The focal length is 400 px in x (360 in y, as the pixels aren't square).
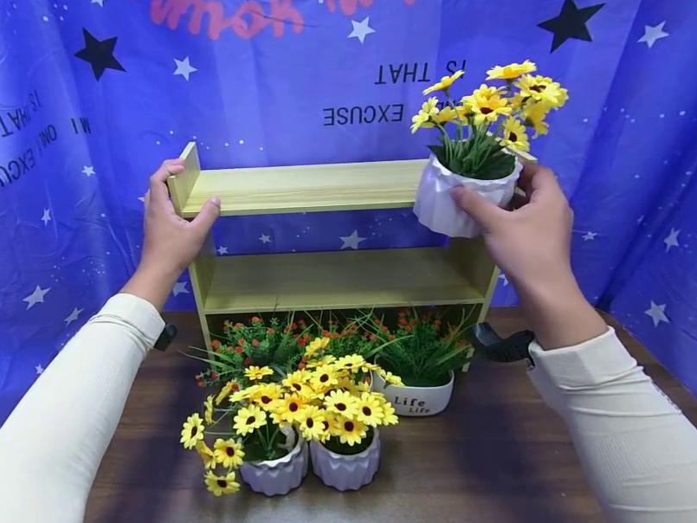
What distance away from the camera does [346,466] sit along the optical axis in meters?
0.495

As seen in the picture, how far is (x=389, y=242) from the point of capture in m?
0.731

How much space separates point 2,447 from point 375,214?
57.5 cm

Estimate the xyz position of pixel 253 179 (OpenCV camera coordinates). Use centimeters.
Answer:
(-12.8, -12.4, 53.1)

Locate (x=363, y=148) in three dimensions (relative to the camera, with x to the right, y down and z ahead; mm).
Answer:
(21, -190, 616)

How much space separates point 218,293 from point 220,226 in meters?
0.132

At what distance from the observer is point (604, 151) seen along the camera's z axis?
2.224 feet

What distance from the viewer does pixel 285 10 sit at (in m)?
0.477

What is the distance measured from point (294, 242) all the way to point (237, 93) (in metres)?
0.288

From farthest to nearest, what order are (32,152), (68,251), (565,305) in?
(68,251)
(32,152)
(565,305)

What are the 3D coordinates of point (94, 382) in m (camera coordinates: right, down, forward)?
(-0.194, 0.105, 0.288)

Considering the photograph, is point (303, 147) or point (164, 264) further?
point (303, 147)

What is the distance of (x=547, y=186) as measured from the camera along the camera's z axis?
0.395 metres

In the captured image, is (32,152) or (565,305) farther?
(32,152)

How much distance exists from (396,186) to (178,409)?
1.626ft

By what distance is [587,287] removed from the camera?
2.812 ft

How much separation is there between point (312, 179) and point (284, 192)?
46 millimetres

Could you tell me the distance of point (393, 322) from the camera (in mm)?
619

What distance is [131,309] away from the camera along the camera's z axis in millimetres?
357

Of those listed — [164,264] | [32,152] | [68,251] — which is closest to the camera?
[164,264]

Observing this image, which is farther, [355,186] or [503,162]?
[355,186]

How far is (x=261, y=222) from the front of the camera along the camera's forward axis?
0.668m

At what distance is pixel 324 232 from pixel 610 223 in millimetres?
474
